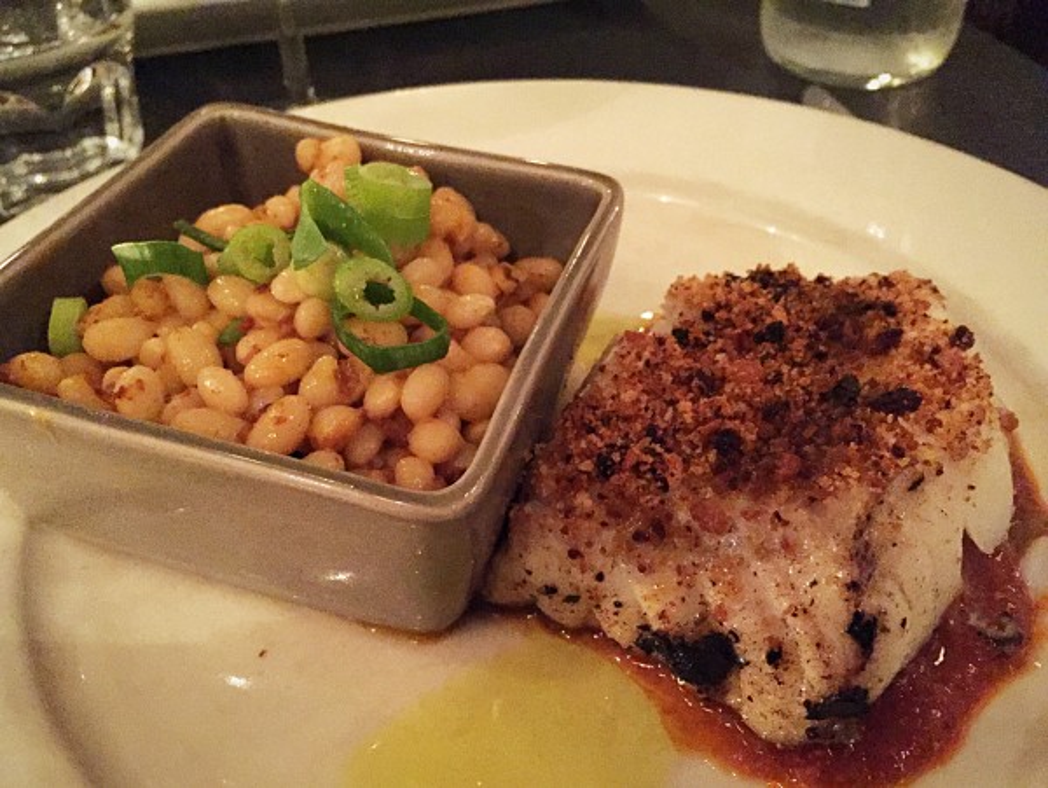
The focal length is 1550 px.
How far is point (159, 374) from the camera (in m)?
0.314
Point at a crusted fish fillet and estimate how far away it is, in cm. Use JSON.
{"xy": [767, 493], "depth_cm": 28.6}
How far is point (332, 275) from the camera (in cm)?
31.5
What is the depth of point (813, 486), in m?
0.285
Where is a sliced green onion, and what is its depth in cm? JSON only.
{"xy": [399, 350], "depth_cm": 30.4}
